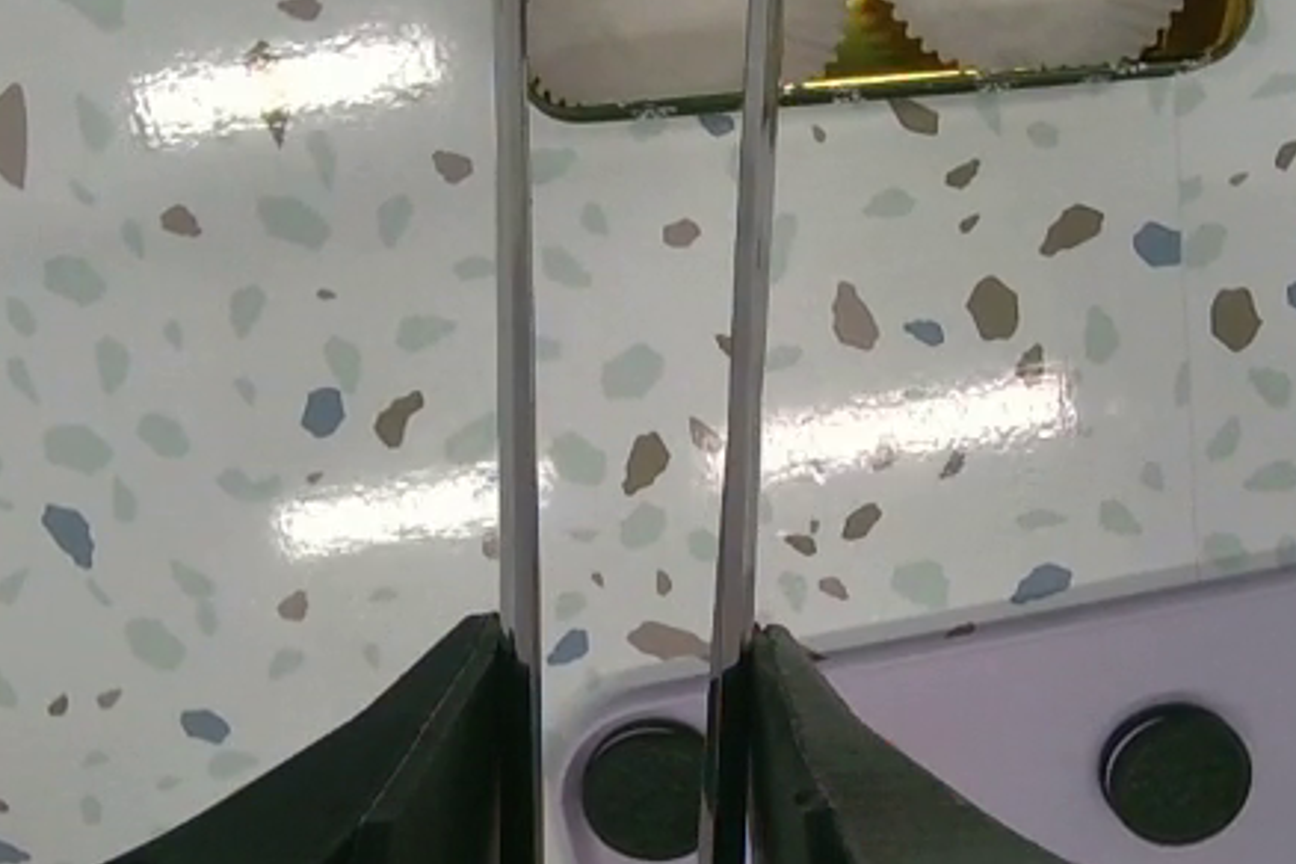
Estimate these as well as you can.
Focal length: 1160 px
Seen from the camera, which is farther off, the gold tin located at x=880, y=60 or the black round located at x=1176, y=764? the black round
Any idea how wide the black round located at x=1176, y=764 is? 1.8 in
